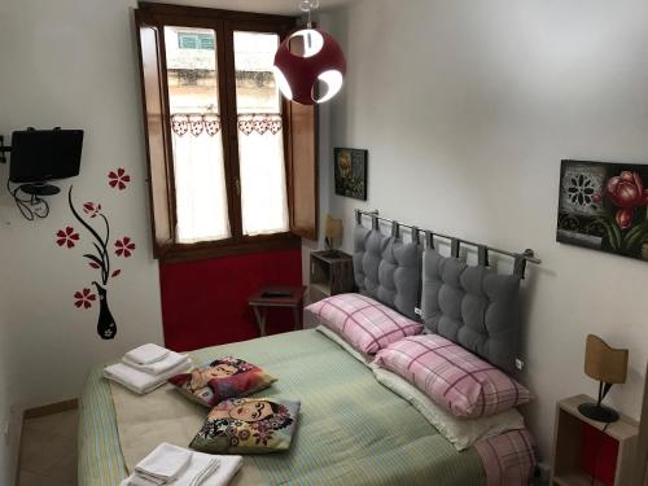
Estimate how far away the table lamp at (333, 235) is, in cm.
379.9
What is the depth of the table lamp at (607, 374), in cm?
194.3
